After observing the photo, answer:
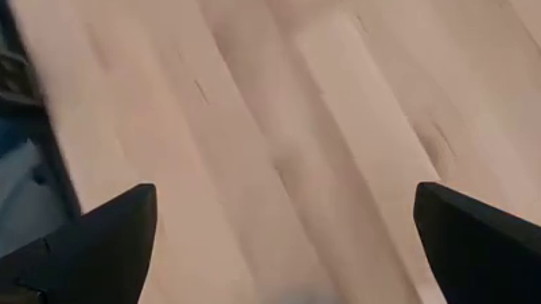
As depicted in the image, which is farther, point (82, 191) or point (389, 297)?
point (82, 191)

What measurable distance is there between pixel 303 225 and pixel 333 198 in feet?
0.09

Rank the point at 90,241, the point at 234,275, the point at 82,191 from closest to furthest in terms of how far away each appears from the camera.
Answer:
the point at 90,241 < the point at 234,275 < the point at 82,191

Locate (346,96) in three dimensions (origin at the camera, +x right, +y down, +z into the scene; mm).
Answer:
(52, -39, 302)

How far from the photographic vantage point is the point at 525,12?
284 mm

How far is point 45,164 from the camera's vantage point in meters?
0.34

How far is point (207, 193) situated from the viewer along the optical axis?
0.32 metres

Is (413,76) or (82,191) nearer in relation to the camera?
(413,76)

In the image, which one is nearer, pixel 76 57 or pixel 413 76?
pixel 413 76

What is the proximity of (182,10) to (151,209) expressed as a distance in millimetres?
273

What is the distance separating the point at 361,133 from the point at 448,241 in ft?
0.68

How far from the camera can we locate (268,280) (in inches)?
11.75

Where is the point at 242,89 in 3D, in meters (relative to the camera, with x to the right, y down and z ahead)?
(-0.021, -0.046, 0.318)

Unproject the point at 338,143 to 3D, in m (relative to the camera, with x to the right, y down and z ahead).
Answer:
(0.046, -0.006, 0.299)

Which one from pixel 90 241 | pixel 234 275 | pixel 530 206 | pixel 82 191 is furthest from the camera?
pixel 82 191

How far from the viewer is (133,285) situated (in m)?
0.09

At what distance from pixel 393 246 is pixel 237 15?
0.20m

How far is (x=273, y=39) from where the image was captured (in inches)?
12.53

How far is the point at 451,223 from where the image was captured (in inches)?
3.64

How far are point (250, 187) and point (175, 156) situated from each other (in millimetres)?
63

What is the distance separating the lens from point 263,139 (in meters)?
0.31

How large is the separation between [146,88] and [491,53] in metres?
0.25

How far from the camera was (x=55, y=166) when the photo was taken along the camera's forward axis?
34.3 centimetres
